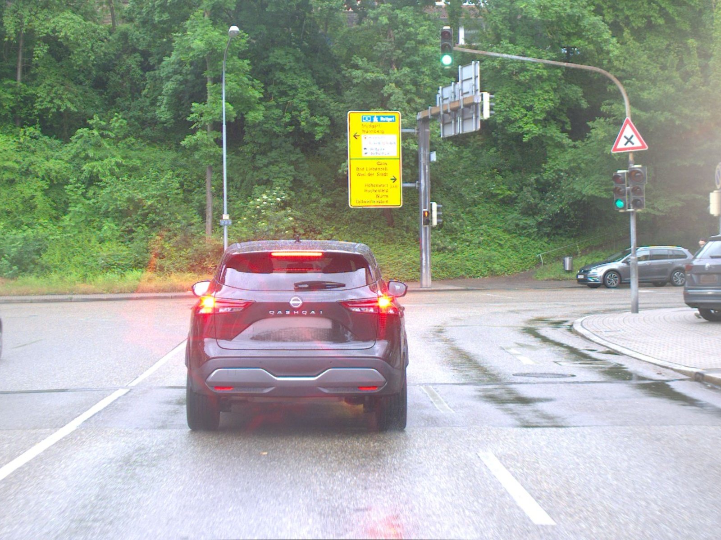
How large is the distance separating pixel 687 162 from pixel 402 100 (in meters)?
11.5

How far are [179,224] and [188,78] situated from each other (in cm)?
608

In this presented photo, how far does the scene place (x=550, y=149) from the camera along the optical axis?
70141 mm

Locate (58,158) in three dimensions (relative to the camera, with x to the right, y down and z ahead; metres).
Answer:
(-12.00, -4.41, 61.18)

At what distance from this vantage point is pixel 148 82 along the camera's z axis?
7319 centimetres

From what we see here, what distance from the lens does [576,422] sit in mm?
13661

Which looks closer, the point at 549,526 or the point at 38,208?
the point at 549,526

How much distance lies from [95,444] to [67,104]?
182ft

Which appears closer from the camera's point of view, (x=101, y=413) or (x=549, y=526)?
(x=549, y=526)

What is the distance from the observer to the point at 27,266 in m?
58.0

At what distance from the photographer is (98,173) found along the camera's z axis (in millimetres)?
62762

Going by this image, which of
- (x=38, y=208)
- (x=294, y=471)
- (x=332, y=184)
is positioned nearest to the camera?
(x=294, y=471)

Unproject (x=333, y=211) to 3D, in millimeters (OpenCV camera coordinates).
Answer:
(-1116, -2381, 63024)

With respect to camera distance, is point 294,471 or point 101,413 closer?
point 294,471

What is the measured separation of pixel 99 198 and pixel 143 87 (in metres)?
11.8

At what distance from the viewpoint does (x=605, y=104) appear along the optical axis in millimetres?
69604

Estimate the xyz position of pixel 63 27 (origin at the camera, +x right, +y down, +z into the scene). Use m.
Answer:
(-12.64, -10.28, 65.44)

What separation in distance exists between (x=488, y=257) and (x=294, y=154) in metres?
8.89

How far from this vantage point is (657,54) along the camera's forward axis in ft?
208

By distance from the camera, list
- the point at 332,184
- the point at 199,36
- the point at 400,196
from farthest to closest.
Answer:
the point at 199,36 > the point at 332,184 > the point at 400,196

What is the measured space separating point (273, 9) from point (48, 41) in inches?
457

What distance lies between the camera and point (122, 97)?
7263 centimetres

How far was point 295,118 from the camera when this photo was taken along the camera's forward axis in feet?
201
